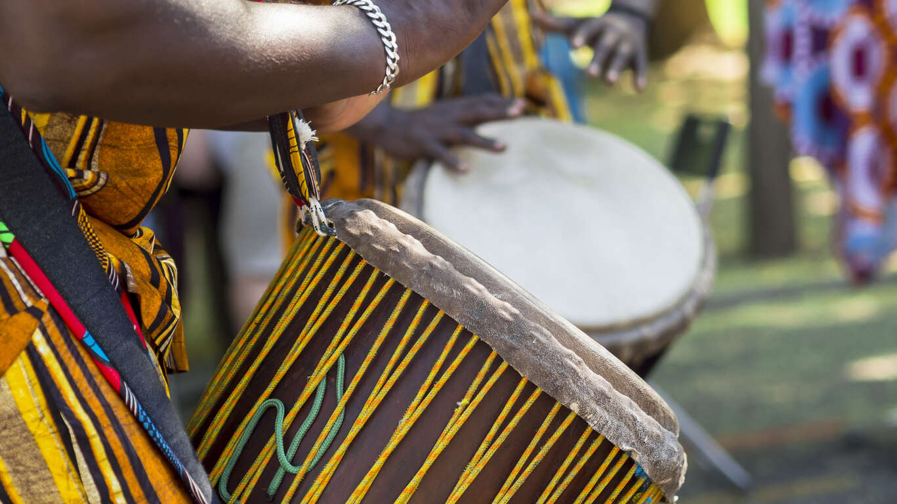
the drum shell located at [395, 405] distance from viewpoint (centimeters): 109.1
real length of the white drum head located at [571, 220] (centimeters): 33.0
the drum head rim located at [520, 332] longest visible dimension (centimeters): 34.1
